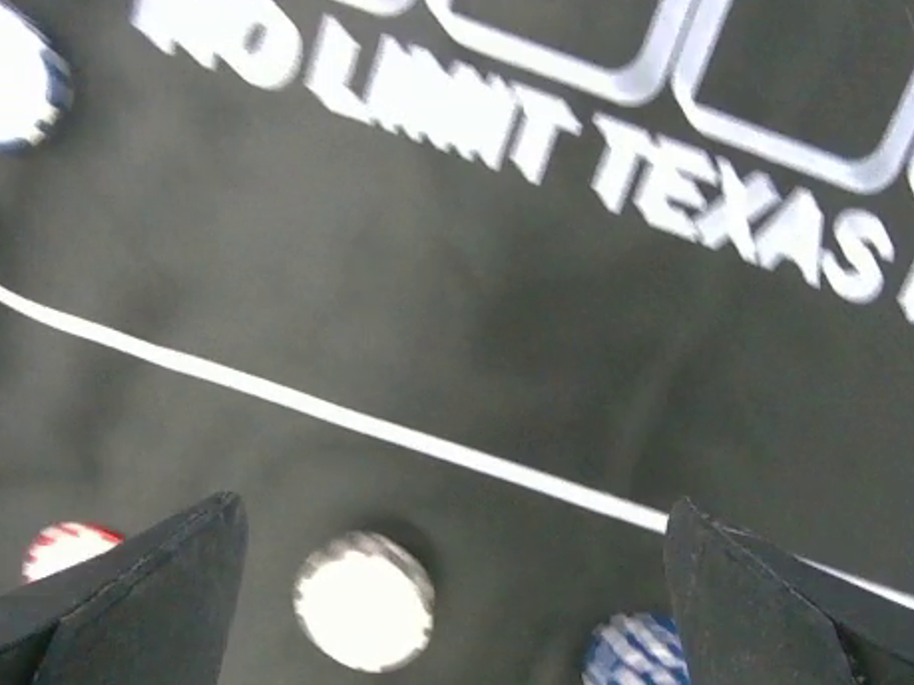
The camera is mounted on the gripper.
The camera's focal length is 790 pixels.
Prompt: If the red-edged chip at 62,546 were pushed directly away from the grey-and-white poker chip at 363,592, would it move to the left or right in the image?
Response: Left.

Prompt: Would pushing the grey-and-white poker chip at 363,592 to the left, as seen from the camera, move it toward the red-edged chip at 62,546?
Response: Yes.

